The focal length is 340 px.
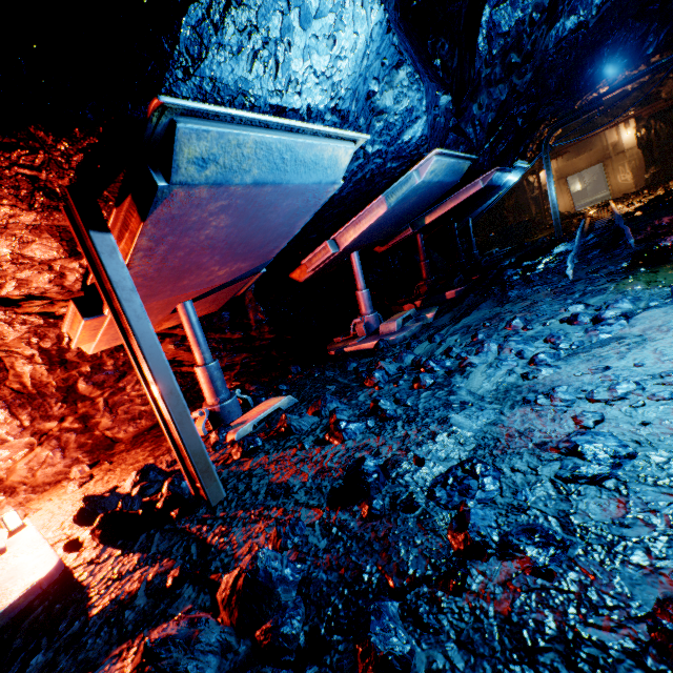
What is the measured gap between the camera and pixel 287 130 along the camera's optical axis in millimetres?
2098

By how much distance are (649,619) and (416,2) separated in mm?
7375

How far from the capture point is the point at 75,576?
190 centimetres

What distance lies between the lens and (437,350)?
422cm

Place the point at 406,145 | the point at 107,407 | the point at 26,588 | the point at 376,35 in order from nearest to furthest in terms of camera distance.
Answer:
the point at 26,588 < the point at 376,35 < the point at 406,145 < the point at 107,407

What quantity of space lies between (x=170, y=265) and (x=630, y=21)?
11694 mm

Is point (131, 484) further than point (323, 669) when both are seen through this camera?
Yes

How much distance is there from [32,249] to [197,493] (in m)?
1.93

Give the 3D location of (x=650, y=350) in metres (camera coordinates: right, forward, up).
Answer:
(2.13, 2.29, -0.10)

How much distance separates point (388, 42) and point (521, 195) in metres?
21.8

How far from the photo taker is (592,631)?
0.95 metres

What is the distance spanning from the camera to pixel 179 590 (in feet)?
5.43

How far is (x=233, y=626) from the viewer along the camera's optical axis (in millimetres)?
1328

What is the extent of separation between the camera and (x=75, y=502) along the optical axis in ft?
10.6

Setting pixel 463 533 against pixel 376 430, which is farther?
pixel 376 430

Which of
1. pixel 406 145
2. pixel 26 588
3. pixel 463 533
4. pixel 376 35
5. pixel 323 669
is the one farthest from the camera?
pixel 406 145

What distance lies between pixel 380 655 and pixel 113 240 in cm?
224

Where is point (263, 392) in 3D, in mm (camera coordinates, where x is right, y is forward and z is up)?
(-1003, 4617, -772)

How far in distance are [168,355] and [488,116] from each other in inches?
260

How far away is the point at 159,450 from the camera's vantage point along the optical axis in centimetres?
377

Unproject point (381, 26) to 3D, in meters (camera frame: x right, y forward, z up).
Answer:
(0.30, 2.25, 2.07)

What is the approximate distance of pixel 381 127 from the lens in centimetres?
349

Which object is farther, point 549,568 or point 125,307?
point 125,307
